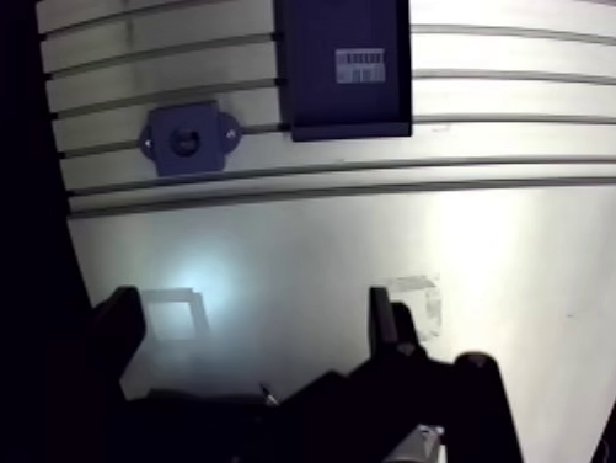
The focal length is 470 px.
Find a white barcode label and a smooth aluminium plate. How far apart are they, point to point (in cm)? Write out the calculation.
White barcode label: pixel (360, 62), depth ≈ 46.7 cm
Smooth aluminium plate: pixel (533, 256), depth ≈ 55.6 cm
Gap across the image ≈ 30.2 cm
Depth gap = 55.6 - 46.7 = 8.9 cm
Distance = √(gap across the image² + depth gap²) = √(30.2² + 8.9²) = 31.5 cm
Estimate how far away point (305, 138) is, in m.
0.476
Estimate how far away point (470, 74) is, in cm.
48.3
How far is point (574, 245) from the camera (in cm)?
55.2
